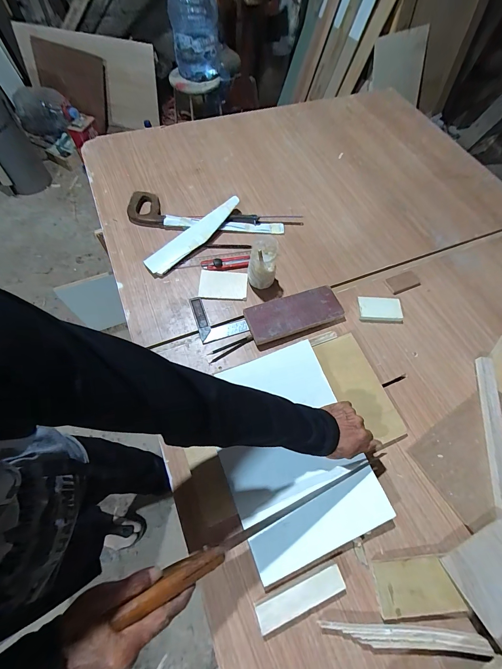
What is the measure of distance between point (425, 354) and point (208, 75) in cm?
186.6

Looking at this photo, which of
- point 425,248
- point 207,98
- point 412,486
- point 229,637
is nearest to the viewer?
point 229,637

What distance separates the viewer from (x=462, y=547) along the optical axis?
451 mm

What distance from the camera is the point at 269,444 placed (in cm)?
43.9

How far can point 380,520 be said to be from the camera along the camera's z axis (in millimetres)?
461

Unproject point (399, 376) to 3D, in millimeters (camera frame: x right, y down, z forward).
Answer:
(315, 88, 607)

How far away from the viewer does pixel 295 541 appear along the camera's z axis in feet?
1.485

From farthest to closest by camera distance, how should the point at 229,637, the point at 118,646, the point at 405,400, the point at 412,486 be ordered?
the point at 405,400 → the point at 412,486 → the point at 229,637 → the point at 118,646

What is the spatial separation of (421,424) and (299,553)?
1.076 ft

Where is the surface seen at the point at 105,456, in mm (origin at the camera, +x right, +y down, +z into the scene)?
(-329, 275, 648)

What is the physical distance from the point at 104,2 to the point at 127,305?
96.66 inches

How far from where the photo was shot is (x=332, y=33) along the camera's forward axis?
167.5cm

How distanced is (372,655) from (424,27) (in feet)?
8.865

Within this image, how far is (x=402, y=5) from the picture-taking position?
1522 mm

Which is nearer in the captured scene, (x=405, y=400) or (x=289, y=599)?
(x=289, y=599)

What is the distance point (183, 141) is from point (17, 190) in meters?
1.647

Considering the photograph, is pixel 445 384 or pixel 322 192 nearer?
pixel 445 384

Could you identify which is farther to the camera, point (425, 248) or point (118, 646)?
point (425, 248)

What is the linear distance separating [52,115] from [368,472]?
284.0cm

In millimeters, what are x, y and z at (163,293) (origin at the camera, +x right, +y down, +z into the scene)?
(-201, -95, 660)

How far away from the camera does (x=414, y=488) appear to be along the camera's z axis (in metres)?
0.510

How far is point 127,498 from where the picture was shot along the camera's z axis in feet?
3.613

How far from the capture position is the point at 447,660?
1.361 feet
